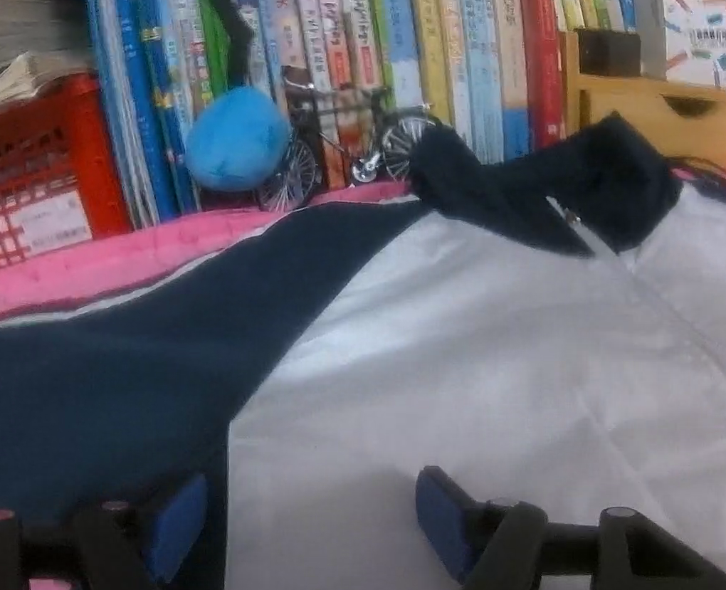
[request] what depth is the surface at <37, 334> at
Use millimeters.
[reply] 257 mm.
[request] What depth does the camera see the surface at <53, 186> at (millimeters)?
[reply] 352 mm.
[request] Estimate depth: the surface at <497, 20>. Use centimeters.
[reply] 39.0 cm.
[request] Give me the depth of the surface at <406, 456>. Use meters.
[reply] 0.163 m.
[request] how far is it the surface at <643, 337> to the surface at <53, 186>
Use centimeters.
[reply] 39.7 cm.
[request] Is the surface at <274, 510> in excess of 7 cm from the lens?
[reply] Yes.
